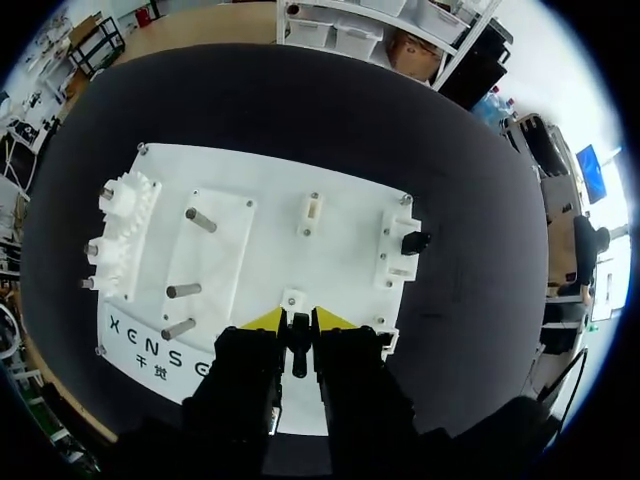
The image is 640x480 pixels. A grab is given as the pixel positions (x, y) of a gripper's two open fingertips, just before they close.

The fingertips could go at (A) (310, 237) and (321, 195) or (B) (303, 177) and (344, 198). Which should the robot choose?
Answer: A

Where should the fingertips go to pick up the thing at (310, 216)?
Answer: [[288, 212], [331, 217]]

